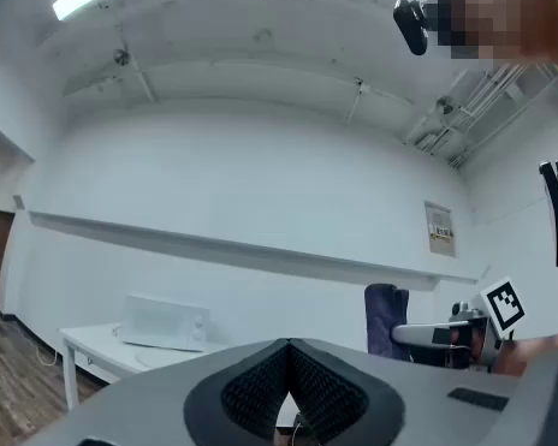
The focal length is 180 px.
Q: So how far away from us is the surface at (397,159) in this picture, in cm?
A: 178
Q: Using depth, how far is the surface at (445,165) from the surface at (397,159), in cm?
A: 91
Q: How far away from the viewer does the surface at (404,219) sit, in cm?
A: 149
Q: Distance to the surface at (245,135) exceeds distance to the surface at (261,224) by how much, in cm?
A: 34
